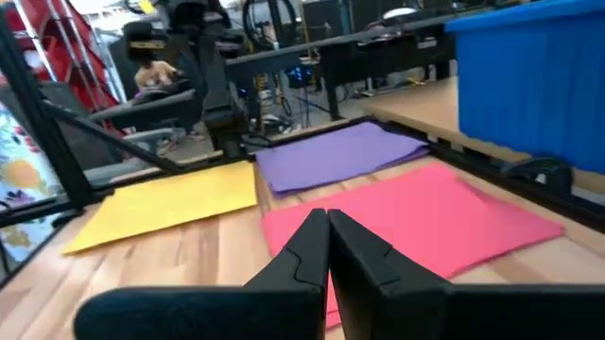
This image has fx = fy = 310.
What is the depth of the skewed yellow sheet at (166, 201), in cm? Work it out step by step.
Physical size ≈ 33.1 cm
Opposite edges: (87, 222), (253, 179)
Size in pixels = √((253 − 87)² + (222 − 179)²) = 171 px
Depth = focal length × physical size / size in pixels = 310 × 33.1 / 171 = 60.0 cm
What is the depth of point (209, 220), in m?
0.518
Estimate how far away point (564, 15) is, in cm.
36.3
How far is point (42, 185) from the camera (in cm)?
203.7
